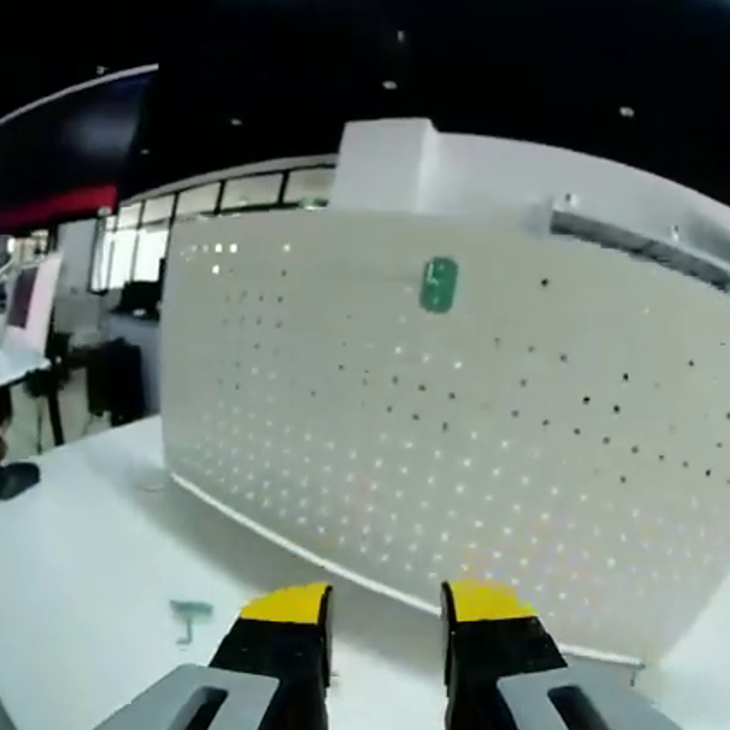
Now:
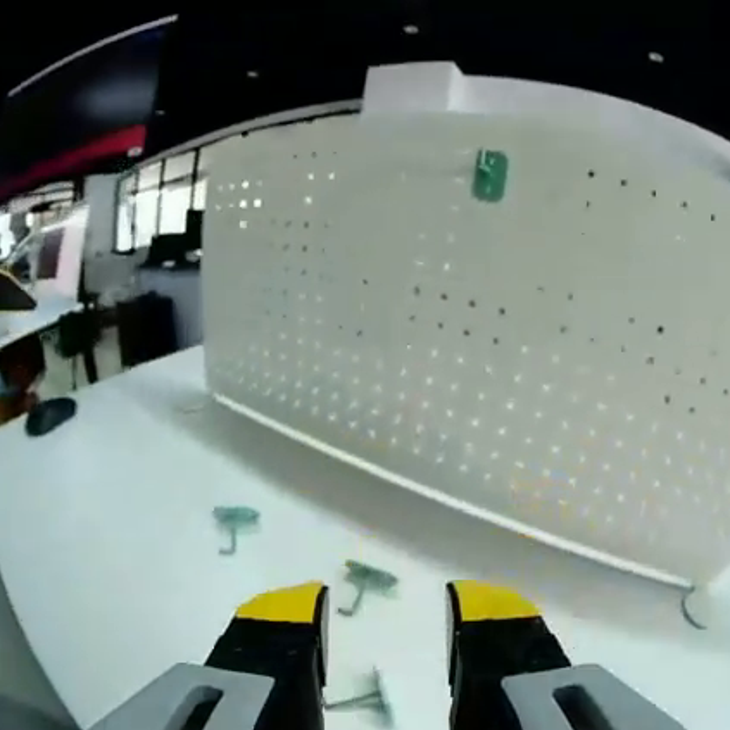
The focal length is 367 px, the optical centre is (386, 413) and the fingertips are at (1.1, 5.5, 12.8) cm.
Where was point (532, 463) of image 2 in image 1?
[482, 545]
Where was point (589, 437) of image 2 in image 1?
[541, 519]
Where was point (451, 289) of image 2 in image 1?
[402, 373]
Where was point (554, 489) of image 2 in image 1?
[506, 569]
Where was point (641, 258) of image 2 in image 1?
[595, 344]
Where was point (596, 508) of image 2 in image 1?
[548, 586]
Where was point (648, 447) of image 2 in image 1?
[602, 526]
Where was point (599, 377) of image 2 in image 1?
[552, 459]
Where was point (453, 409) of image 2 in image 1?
[401, 491]
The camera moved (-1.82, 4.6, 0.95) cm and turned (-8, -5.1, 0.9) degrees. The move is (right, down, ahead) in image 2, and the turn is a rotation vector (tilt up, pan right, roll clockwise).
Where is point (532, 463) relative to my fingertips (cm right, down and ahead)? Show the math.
Same point in image 1: (482, 545)
Lens distortion: too large to triangulate
Depth by eye ≈ 31.2 cm
Right of the camera ≈ 13.2 cm
Down from the camera ≈ 4.5 cm
From the fingertips = (right, down, depth) − fingertips = (13.2, 4.5, 31.2) − (1.1, 5.5, 12.8) = (12.1, -1.0, 18.4) cm
Between the fingers? no
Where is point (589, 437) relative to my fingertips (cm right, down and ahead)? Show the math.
Same point in image 1: (541, 519)
Lens distortion: too large to triangulate
Depth by eye ≈ 27.7 cm
Right of the camera ≈ 17.2 cm
Down from the camera ≈ 2.0 cm
From the fingertips = (right, down, depth) − fingertips = (17.2, 2.0, 27.7) − (1.1, 5.5, 12.8) = (16.1, -3.5, 14.9) cm
Between the fingers? no
